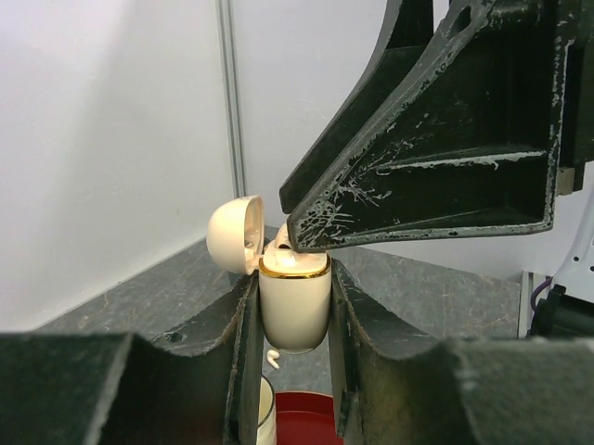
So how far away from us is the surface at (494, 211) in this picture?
About 12.2 cm.
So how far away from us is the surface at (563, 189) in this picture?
About 11.8 cm.
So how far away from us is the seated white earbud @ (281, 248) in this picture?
About 12.2 cm.
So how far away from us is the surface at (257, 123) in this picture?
About 94.5 cm.
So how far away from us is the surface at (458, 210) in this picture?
About 12.3 cm.
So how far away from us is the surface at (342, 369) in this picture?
About 9.0 cm.
